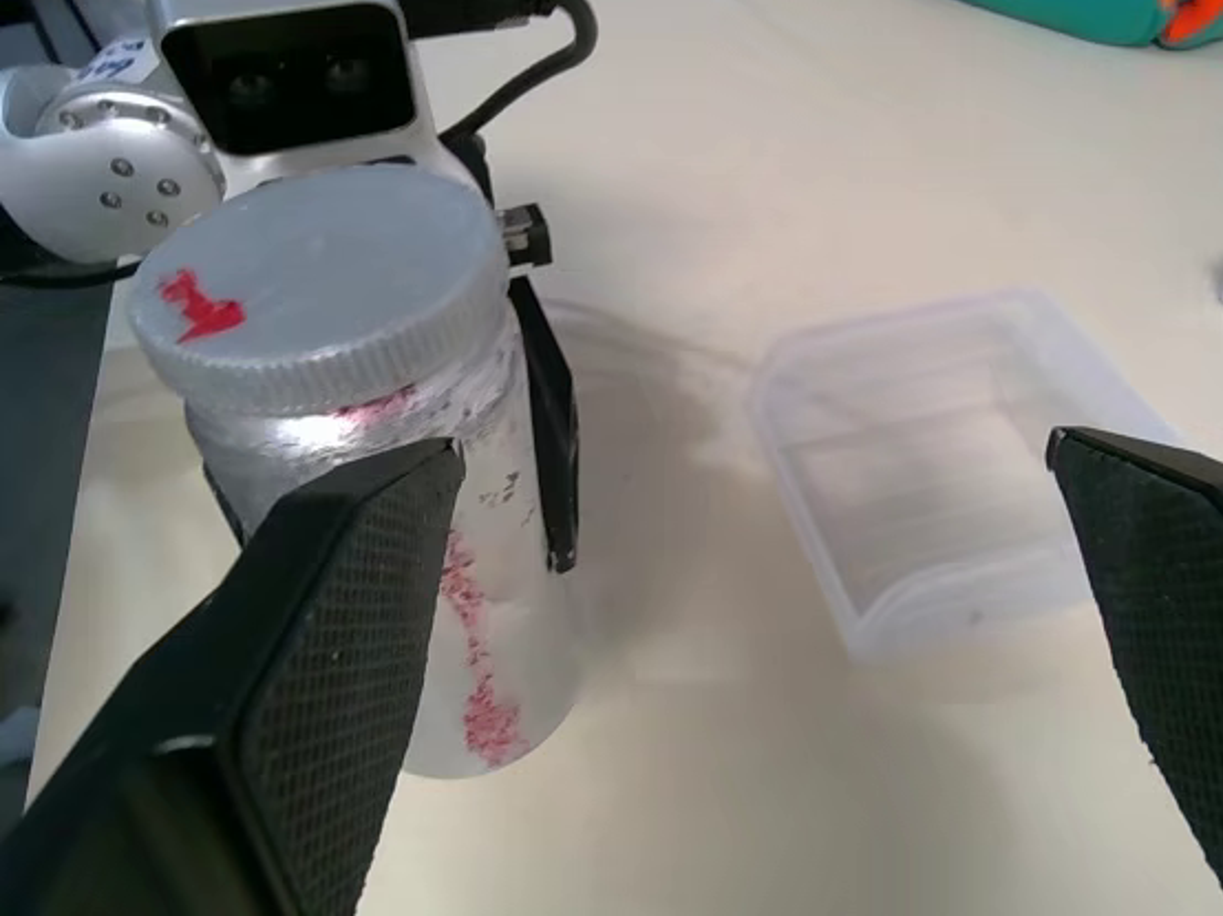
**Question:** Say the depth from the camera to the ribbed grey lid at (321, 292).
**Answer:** roughly 11.5 cm

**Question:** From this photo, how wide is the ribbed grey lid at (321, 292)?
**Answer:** roughly 4.9 cm

